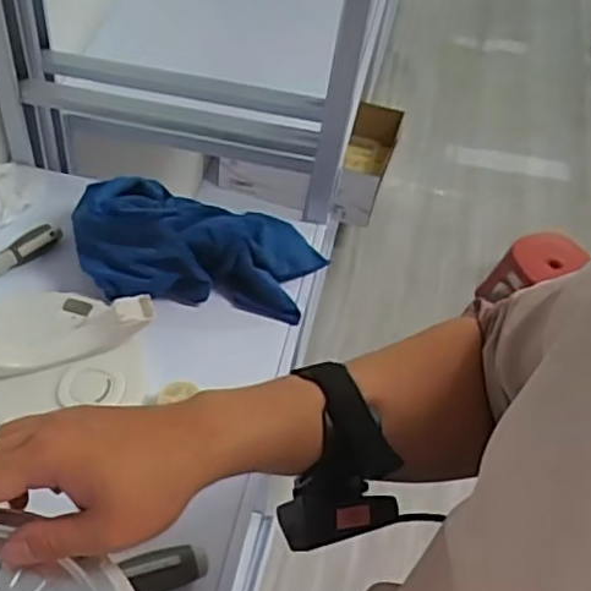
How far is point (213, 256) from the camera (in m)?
0.73
